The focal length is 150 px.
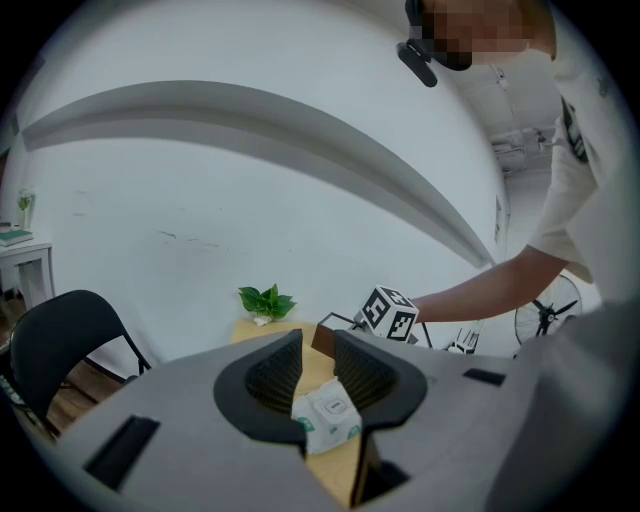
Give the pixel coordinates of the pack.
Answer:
(328,416)

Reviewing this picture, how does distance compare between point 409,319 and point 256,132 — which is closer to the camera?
point 409,319

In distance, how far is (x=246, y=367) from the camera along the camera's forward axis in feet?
0.189

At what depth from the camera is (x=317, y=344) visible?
0.469 meters

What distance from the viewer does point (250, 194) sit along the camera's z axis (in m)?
0.500

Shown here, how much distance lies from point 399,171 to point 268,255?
0.679 m

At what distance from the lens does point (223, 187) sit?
46.4cm

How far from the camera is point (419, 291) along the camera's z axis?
905 millimetres

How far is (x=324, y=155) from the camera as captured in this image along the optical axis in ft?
1.865

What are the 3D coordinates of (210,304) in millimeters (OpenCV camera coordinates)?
(-427, 192, 498)

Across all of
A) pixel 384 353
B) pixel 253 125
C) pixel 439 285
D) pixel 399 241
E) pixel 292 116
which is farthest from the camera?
pixel 439 285

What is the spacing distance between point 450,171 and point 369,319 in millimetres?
1007

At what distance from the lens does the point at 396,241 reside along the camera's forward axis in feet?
2.500

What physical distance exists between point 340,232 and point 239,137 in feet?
1.845

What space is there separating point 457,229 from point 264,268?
1427 millimetres

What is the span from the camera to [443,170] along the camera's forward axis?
0.629m

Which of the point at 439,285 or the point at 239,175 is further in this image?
the point at 439,285

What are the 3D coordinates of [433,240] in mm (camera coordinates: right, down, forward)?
(781, -102, 897)
